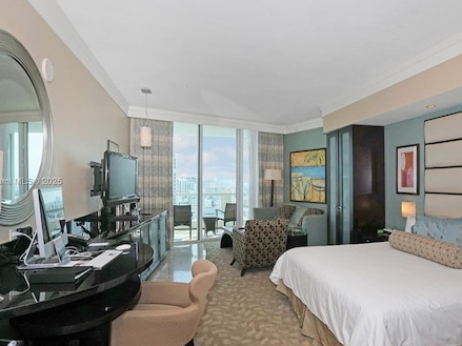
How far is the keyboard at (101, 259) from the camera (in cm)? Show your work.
Opposite edges: (81, 265), (122, 252)
True size ≈ 27.8 cm
Size in pixels = sqrt((122 - 81)^2 + (265 - 252)^2) = 43 px
Focal length ≈ 280 px
Distance = focal length * true size / size in pixels = 280 * 27.8 / 43 = 181.0 cm
